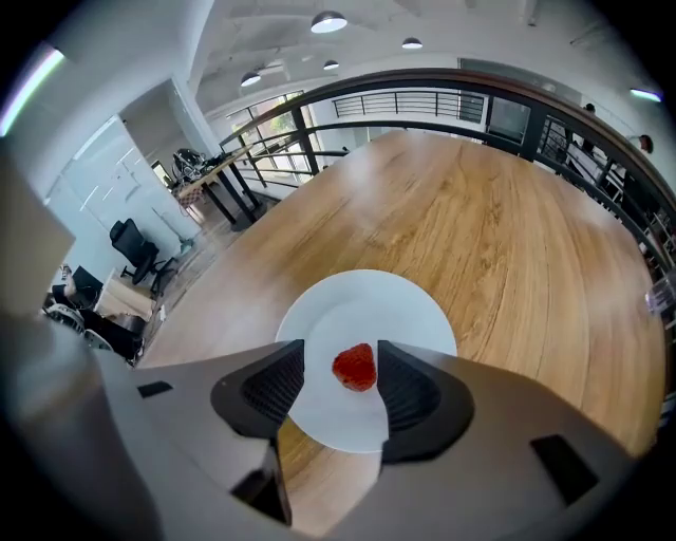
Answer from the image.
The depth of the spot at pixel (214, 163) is 118.7cm.
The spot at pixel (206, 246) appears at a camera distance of 186.4cm.
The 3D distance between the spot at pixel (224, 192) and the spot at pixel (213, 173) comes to 205.7cm.
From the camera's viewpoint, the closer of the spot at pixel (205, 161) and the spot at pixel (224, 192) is the spot at pixel (205, 161).
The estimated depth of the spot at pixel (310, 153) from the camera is 102.7cm.
